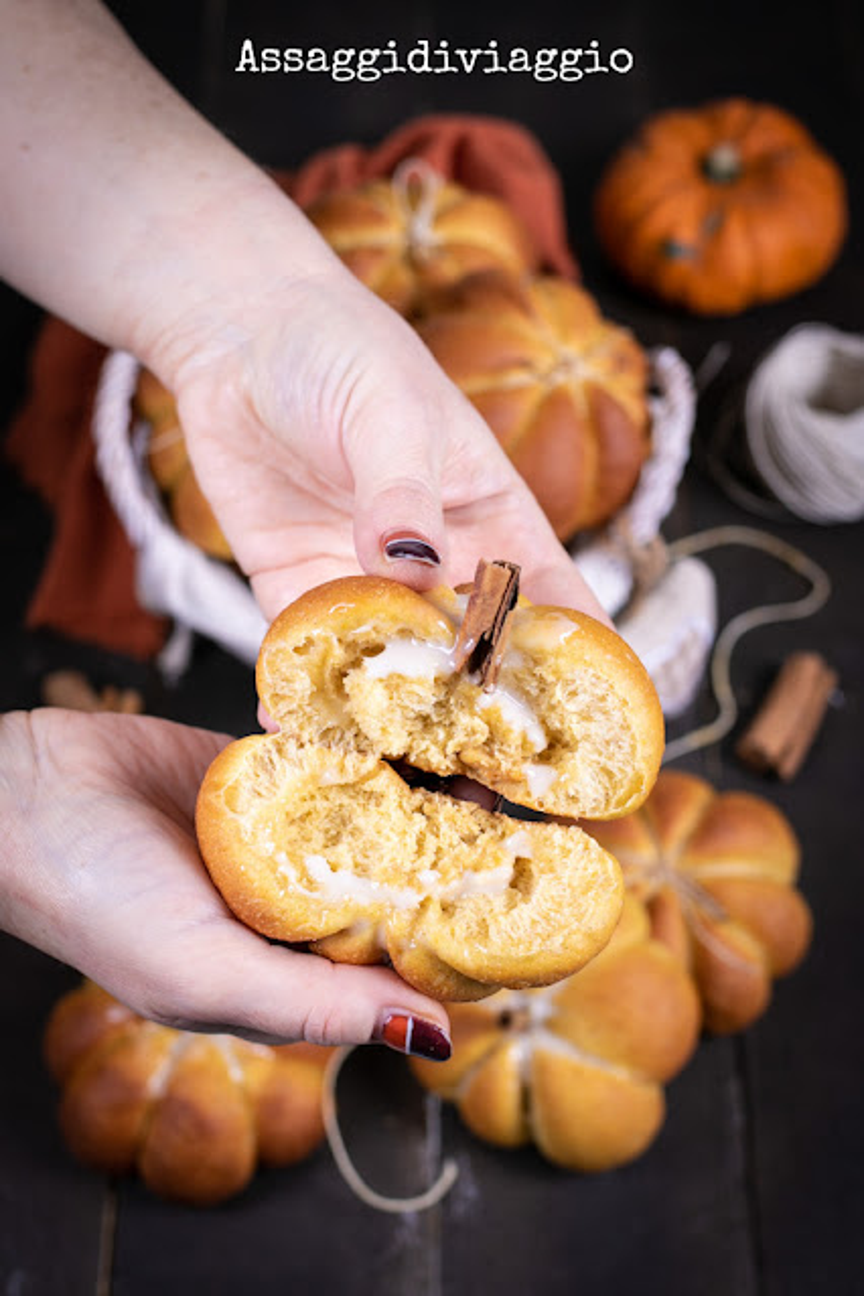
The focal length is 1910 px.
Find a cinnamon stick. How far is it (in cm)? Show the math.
Pixel: (789, 716)
Edges: (761, 771), (820, 656)
Span in the image = √((820 - 761)² + (771 - 656)²) = 129 px
Physical span ≈ 4.3 cm
Distance = focal length · physical span / span in the image = 1910 · 4.3 / 129 = 63.7 cm
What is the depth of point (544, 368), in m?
0.58
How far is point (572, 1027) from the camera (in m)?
0.54
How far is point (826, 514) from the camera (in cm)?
67.4
